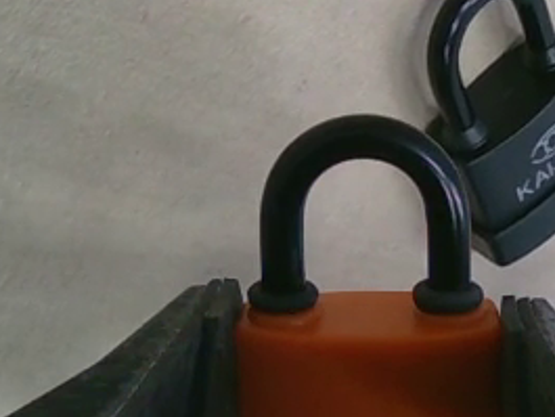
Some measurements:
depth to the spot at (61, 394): 10.2 cm.
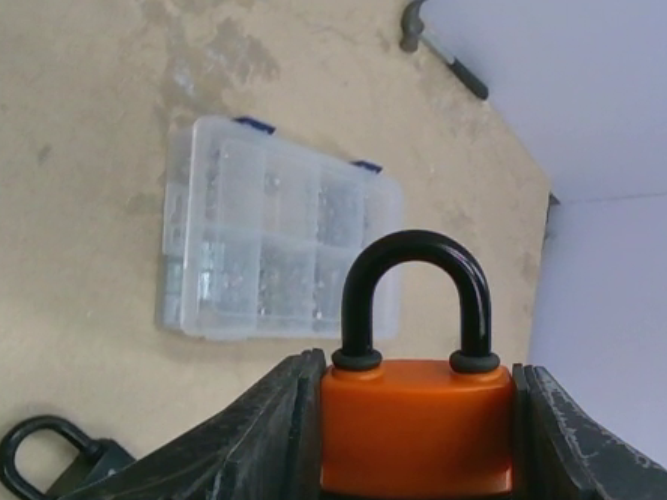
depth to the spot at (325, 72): 55.7 cm.
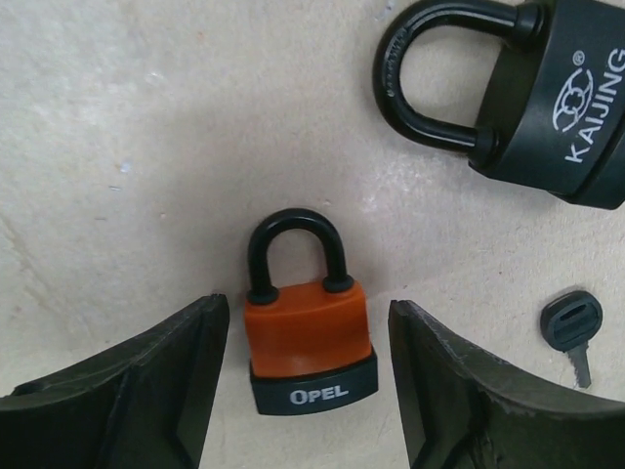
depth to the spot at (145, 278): 14.5 cm.
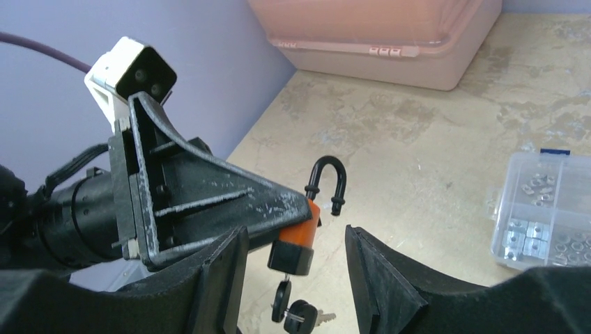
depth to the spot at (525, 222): 32.3 cm.
